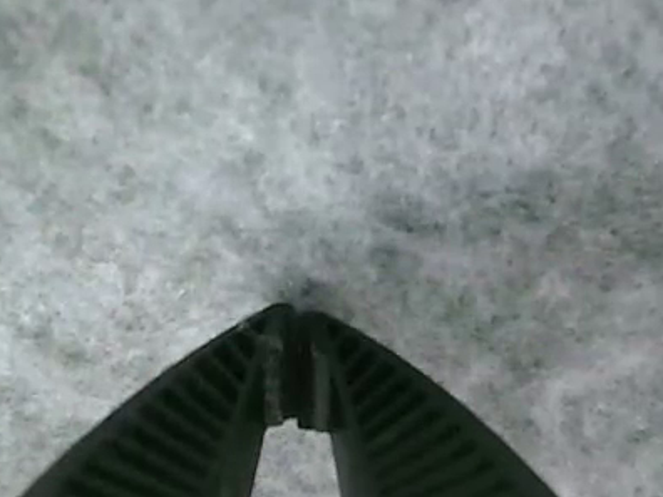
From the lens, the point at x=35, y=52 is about 0.106 m away.
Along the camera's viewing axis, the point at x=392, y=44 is 0.104 m out.
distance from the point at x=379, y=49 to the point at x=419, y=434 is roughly 0.052 m
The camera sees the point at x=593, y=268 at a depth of 0.118 m.
